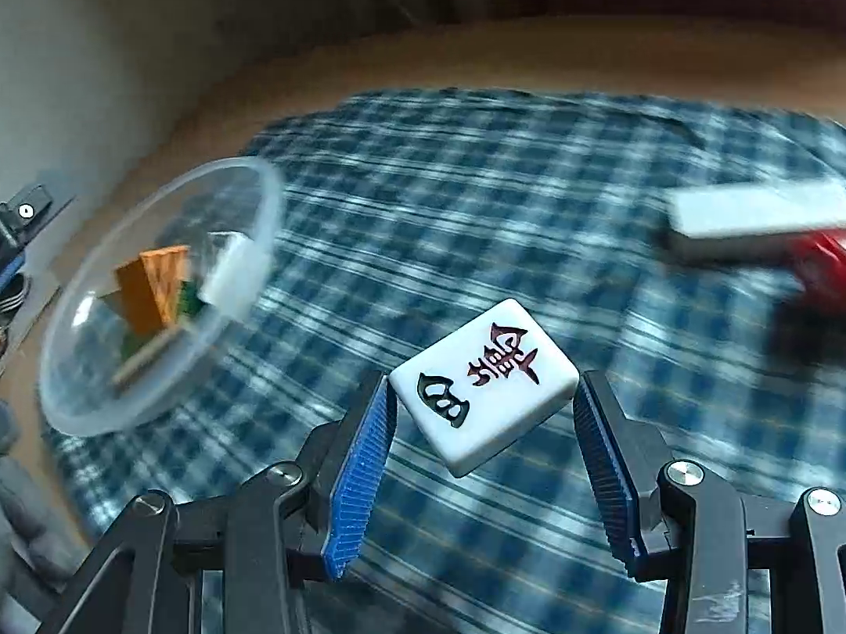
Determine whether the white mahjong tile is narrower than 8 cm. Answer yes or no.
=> Yes
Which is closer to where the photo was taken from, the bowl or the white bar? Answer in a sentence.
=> The nearer one is the white bar.
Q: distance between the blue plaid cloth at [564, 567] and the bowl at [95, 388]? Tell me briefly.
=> Somewhere around 31.1 cm.
